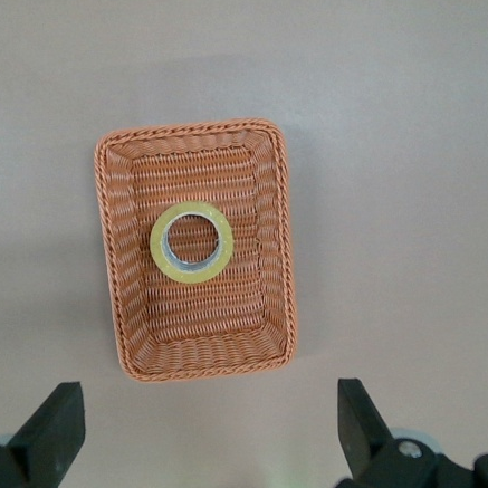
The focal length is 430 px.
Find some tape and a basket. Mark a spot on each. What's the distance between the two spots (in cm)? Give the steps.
Tape: pixel (181, 270), depth ≈ 58.3 cm
Basket: pixel (228, 324), depth ≈ 65.0 cm
Gap in the image plane ≈ 10.6 cm
Depth gap = 65.0 − 58.3 = 6.7 cm
Straight-line distance = √(gap in the image plane² + depth gap²) = √(10.6² + 6.7²) = 12.5 cm
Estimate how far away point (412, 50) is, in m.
0.601
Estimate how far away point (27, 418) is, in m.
0.653
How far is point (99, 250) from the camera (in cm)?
62.5
